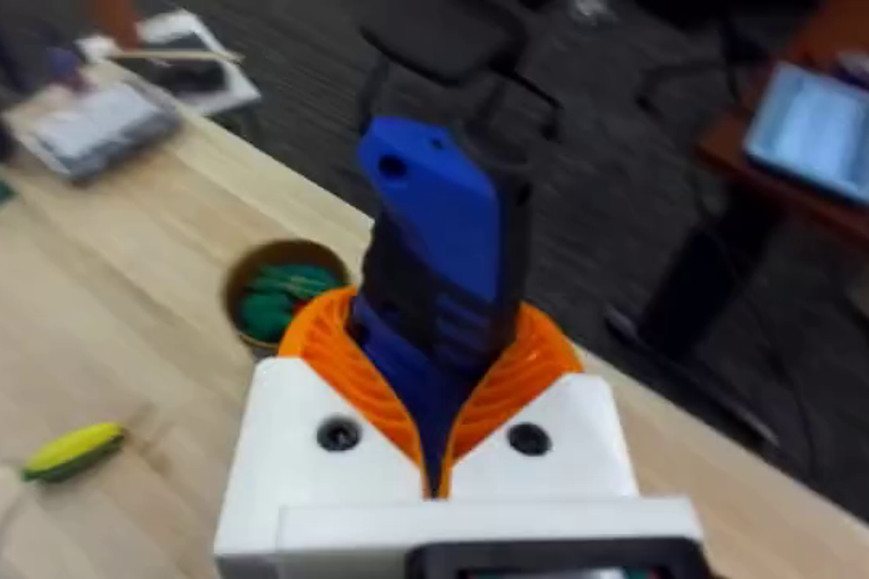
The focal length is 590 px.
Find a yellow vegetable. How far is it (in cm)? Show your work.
Pixel: (74, 451)
Edge pixels: (64, 435), (82, 469)
Span in the image = √((82 − 64)² + (469 − 435)²) = 38 px
Real span ≈ 3.9 cm
Distance from the camera = focal length × real span / span in the image = 590 × 3.9 / 38 = 60.6 cm
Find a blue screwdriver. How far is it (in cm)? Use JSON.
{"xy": [432, 227], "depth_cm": 15.5}
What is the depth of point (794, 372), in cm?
181.9
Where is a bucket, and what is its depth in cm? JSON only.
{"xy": [250, 261], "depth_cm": 66.2}
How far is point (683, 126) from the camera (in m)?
2.501
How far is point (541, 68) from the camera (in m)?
2.694
